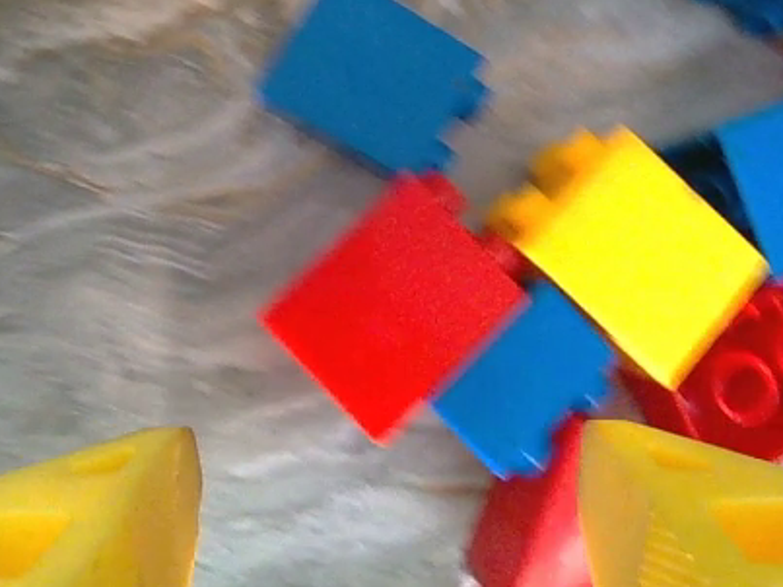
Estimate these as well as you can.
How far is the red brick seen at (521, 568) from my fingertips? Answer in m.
0.06 m.
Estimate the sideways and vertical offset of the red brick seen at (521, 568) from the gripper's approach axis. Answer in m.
Right by 0.02 m; down by 0.05 m.
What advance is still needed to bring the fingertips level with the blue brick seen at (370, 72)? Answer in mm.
82 mm.
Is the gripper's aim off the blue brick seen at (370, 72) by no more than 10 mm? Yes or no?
No.
